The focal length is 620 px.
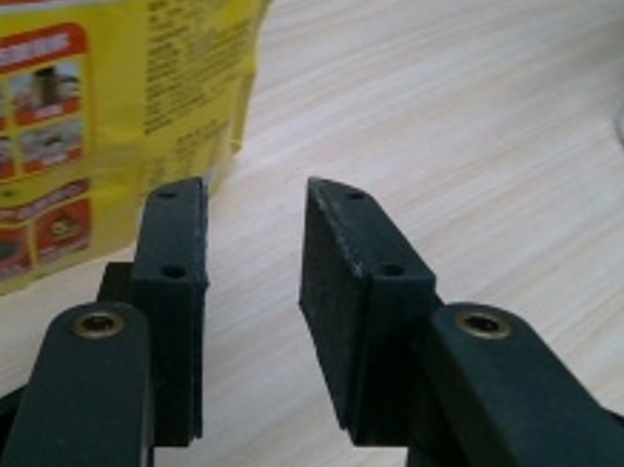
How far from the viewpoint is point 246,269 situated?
0.210 meters

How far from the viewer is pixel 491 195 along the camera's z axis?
263 millimetres

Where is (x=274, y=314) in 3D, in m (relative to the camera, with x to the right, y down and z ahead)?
(-0.013, 0.026, 0.203)

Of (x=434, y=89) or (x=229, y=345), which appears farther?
(x=434, y=89)

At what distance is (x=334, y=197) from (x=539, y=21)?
305 mm

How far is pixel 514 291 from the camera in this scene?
0.236 meters

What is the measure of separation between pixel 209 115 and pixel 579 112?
0.212m

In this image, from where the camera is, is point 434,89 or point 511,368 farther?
point 434,89

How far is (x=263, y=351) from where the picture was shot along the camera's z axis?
0.194m

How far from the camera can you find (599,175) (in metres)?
0.288

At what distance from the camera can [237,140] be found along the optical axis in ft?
0.755

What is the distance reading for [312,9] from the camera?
0.314 metres

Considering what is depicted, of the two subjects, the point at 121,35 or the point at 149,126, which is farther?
the point at 149,126

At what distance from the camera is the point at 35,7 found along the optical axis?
4.24 inches

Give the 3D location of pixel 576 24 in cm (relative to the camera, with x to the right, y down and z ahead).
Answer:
(14.3, -11.5, 36.5)

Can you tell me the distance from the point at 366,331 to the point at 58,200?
103 millimetres

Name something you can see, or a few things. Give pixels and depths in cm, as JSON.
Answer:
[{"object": "yellow snack bag", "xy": [7, 75], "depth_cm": 11.3}]

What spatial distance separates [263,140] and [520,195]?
0.350 ft
